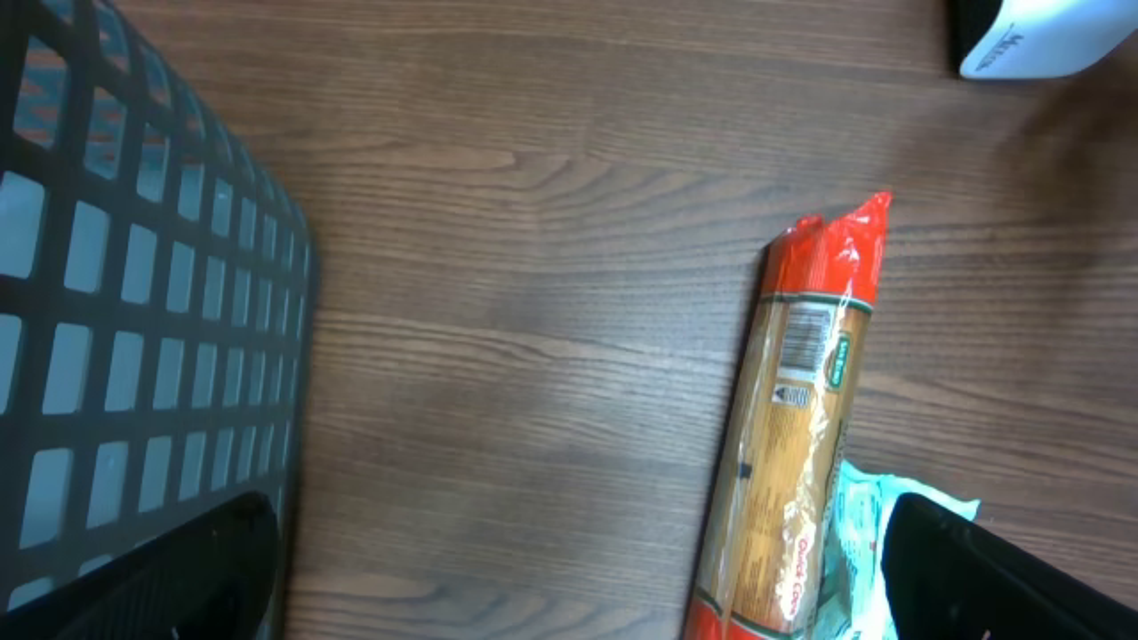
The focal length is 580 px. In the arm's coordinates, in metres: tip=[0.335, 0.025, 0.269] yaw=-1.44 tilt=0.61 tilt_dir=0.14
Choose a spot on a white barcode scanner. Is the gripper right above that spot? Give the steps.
White barcode scanner: pixel (1021, 38)
Where the gripper would land: (569, 441)
Offset right in the image ~ 0.277 m
Offset up in the image ~ 0.250 m
Image right, in the arm's axes = (cos(yaw), sin(yaw)) = (cos(-1.44), sin(-1.44)) = (0.130, -0.991)
Image up, in the arm's axes = (-sin(yaw), cos(yaw)) = (0.991, 0.130)
Move = offset right * image right + offset up * image up = 0.277 * (0.130, -0.991) + 0.250 * (0.991, 0.130) = (0.284, -0.242) m
Goal = tip + move = (0.335, 0.025) + (0.284, -0.242) = (0.619, -0.217) m
Length of the move = sqrt(0.284**2 + (-0.242)**2) = 0.373 m
Lined up (within 0.02 m)? 0.373 >= 0.02, so no
